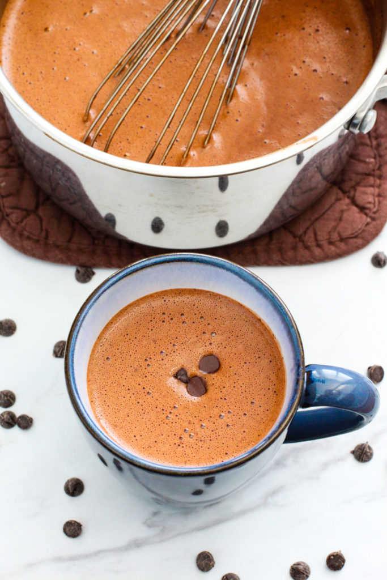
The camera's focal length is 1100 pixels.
the mug handle seen at (x=333, y=404) to the mug rim seen at (x=143, y=461) straight line ... 7.6cm
the mug handle seen at (x=333, y=404) distance to camera ... 42.1cm
the point at (x=59, y=114) camera depth ... 50.8cm
est. distance the blue ceramic mug seen at (x=301, y=381) to the dark brown liquid seen at (x=167, y=399) ... 6.0cm
camera proximity the dark brown liquid seen at (x=167, y=399) vs the point at (x=273, y=25) ... the dark brown liquid seen at (x=167, y=399)
depth to the blue ceramic mug seen at (x=301, y=381) ... 41.6cm
the point at (x=85, y=115) or the mug rim farther away ... the point at (x=85, y=115)
